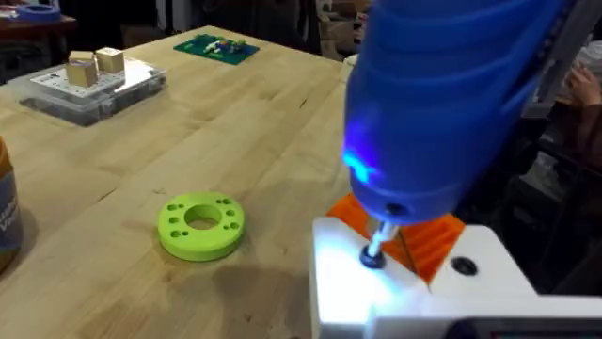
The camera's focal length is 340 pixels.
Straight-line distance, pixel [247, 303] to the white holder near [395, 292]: 24.5 centimetres.
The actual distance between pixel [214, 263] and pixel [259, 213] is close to 8.4 centimetres.
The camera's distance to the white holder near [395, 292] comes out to 8.7 centimetres.
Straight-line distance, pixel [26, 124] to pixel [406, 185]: 54.3 centimetres.
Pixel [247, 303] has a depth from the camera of 30.5 centimetres.
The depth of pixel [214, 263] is 33.3 centimetres.
